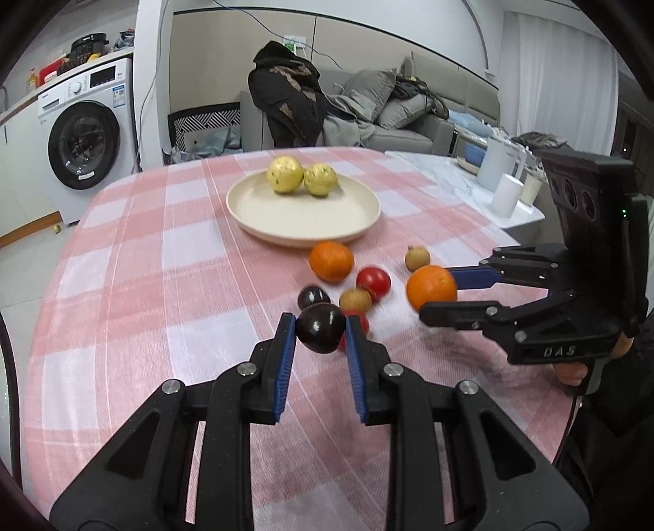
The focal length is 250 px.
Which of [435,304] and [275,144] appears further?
[275,144]

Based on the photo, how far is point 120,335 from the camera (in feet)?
0.510

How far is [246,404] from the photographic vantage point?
0.220 feet

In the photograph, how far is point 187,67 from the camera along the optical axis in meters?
1.200

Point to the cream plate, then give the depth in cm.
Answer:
(303, 213), 32.5 cm

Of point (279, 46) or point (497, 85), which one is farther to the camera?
point (497, 85)

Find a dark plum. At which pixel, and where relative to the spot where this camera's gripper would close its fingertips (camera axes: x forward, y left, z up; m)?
(320,329), offset (-0.018, 0.000, 0.001)

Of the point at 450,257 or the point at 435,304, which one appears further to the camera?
the point at 450,257

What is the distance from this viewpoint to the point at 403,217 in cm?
35.4

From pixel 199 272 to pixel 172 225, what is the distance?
105 mm

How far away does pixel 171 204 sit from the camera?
0.321 m

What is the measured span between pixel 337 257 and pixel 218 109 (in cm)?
183.5

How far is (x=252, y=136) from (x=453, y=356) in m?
1.429

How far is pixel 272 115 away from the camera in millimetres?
958

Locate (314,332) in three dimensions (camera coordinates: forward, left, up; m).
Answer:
(0.113, 0.003, -0.035)

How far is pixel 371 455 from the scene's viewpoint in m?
0.120

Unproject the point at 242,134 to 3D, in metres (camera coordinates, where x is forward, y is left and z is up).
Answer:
(1.620, 0.573, 0.889)

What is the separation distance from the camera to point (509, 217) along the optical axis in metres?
0.659
